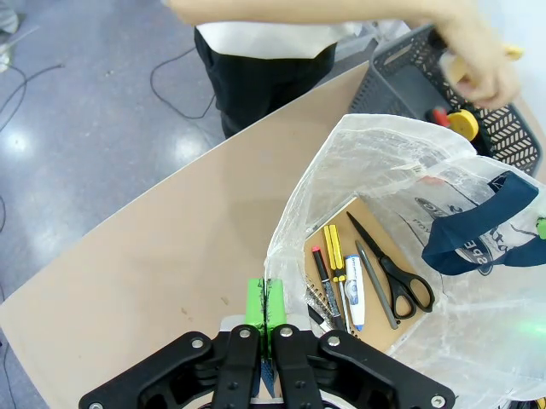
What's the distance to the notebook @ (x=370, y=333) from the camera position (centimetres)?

39.0 cm

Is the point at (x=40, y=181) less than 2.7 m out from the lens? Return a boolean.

true

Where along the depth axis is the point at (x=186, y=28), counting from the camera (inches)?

56.4 in

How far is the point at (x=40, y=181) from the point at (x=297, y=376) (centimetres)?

161.7 cm

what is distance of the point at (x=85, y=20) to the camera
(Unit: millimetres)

1399 mm

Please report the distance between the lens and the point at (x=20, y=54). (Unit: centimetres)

132.7 cm

